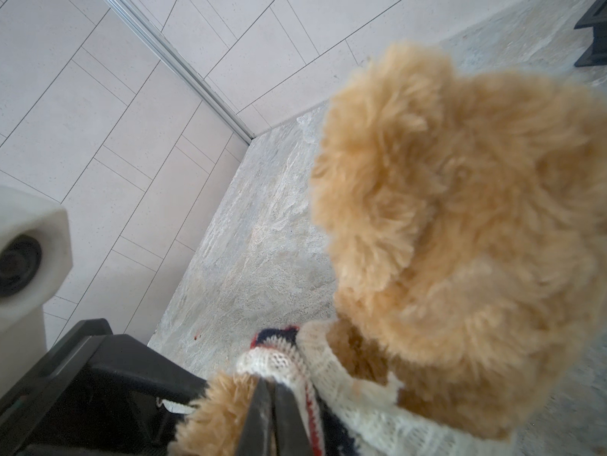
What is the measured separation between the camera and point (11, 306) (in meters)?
0.058

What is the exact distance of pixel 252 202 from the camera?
57.9cm

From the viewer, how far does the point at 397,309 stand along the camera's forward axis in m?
0.078

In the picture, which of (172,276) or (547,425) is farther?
(172,276)

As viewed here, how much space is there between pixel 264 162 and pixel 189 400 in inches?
23.36

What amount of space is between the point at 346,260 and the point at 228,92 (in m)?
0.772

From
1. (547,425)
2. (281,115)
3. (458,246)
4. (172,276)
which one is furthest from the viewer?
(281,115)

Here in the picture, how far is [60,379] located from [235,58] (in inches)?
27.41

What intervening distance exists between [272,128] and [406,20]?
0.371 m

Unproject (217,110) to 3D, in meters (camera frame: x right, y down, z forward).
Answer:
(-0.263, -0.328, 0.756)

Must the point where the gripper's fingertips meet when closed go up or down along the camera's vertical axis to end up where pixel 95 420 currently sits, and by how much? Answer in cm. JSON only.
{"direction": "down", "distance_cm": 2.3}

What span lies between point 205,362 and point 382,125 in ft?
1.467

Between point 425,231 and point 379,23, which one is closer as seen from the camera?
point 425,231

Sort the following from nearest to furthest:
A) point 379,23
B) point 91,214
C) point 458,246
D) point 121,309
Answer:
point 458,246, point 379,23, point 91,214, point 121,309

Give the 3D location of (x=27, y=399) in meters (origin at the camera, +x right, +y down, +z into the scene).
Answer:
(-0.101, 0.058, 0.076)

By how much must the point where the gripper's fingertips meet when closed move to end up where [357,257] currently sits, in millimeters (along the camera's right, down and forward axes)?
(29, -48, -15)

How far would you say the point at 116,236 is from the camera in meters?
0.580

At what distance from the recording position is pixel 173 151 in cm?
67.9

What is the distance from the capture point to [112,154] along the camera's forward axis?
58.0 centimetres

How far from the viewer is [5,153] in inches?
17.76

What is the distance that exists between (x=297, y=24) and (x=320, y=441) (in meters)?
0.612

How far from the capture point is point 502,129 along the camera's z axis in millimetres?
64

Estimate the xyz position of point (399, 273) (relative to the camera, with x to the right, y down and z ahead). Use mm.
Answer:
(25, 12, 73)

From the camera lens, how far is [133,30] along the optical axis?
61.1 centimetres

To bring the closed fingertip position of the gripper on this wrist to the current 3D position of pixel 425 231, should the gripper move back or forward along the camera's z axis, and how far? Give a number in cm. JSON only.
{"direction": "back", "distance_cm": 2.0}

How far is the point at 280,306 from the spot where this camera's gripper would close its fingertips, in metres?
0.276

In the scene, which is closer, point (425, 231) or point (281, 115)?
point (425, 231)
